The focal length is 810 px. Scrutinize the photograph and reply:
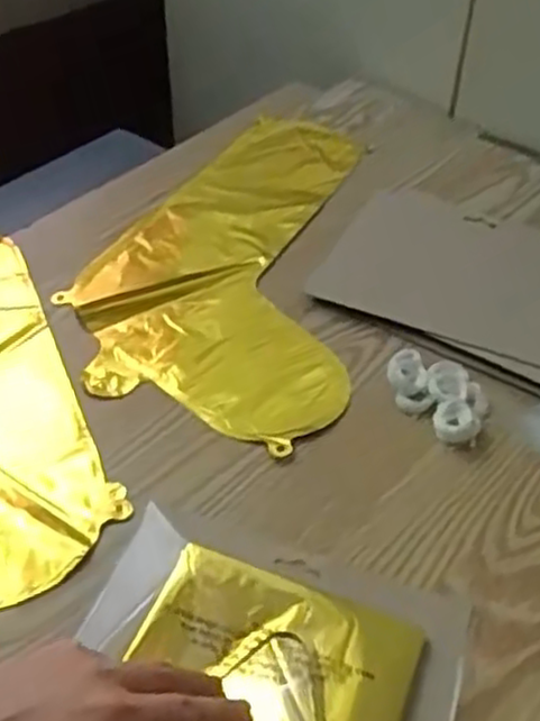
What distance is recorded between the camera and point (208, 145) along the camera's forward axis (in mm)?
819

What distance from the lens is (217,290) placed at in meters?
0.652

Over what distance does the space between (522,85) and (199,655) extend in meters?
0.700

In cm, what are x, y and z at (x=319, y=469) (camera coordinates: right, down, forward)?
(3.1, 7.0, 51.5)

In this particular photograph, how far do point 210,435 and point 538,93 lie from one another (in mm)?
562

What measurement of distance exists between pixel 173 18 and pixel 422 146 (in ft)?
2.768

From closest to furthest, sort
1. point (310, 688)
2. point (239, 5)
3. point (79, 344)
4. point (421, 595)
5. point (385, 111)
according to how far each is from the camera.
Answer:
1. point (310, 688)
2. point (421, 595)
3. point (79, 344)
4. point (385, 111)
5. point (239, 5)

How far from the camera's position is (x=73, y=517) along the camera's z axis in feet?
1.551

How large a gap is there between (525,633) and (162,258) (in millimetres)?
418

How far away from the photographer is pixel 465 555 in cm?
46.9

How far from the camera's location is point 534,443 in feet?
1.759

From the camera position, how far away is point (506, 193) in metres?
0.774

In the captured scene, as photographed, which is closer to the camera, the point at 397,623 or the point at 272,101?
the point at 397,623

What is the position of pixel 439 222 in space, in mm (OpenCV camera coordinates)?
(146, -118, 715)

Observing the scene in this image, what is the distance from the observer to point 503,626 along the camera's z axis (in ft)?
1.431

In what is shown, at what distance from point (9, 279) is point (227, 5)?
1.055 metres

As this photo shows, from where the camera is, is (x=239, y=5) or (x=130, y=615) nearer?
(x=130, y=615)

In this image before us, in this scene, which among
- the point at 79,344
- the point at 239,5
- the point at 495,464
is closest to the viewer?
the point at 495,464

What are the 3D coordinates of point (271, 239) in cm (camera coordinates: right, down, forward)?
(0.1, -10.4, 70.7)

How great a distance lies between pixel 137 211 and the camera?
750mm

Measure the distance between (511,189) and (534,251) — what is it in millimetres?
115

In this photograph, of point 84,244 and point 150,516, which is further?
point 84,244

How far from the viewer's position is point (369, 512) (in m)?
0.491
